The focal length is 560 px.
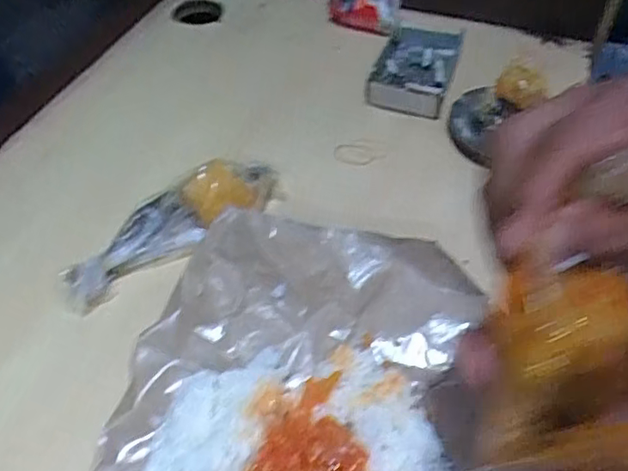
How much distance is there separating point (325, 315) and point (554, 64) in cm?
43.2

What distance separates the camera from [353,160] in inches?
21.23

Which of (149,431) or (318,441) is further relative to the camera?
(149,431)

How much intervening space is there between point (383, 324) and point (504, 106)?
0.298 m

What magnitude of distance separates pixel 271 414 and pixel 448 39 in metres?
0.492

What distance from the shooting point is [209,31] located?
694 millimetres

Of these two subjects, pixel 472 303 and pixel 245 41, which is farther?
pixel 245 41

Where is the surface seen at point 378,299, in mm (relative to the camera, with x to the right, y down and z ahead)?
(47, 46, 402)

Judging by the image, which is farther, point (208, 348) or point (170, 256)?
point (170, 256)

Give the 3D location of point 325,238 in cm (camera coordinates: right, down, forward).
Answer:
(0.8, 0.2, 40.8)

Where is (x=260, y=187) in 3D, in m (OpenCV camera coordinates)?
(-0.046, -0.041, 0.486)

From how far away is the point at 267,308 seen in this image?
40.0 cm

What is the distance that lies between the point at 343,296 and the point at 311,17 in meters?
0.437

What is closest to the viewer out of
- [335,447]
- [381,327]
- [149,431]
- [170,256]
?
[335,447]

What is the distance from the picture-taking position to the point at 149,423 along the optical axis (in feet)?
1.200

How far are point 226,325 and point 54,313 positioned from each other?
0.137m

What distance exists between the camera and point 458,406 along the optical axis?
37.2 centimetres

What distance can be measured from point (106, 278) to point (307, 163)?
201 mm

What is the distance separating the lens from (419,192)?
1.673ft

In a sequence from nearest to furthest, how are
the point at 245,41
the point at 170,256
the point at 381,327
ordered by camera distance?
1. the point at 381,327
2. the point at 170,256
3. the point at 245,41

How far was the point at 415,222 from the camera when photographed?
0.493 metres

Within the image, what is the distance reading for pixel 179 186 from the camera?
1.466 ft

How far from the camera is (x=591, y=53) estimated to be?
65.4 centimetres
